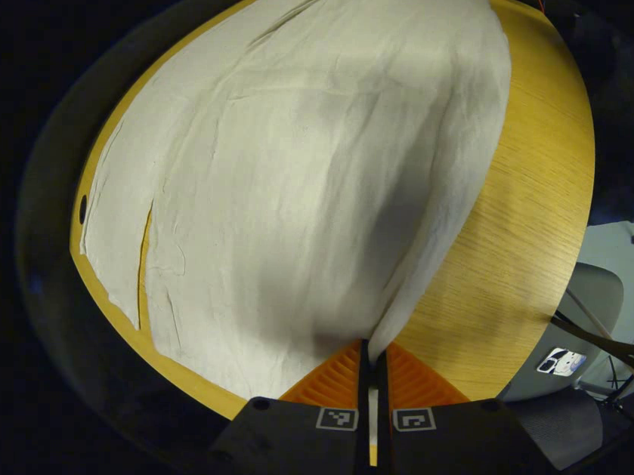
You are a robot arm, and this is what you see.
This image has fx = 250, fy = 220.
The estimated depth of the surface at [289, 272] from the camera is 140 mm.
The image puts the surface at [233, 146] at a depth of 150 mm.
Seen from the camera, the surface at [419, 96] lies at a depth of 111 mm.
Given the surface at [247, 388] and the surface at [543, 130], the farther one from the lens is the surface at [247, 388].
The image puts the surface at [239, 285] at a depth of 151 mm.
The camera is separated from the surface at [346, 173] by 126 mm.
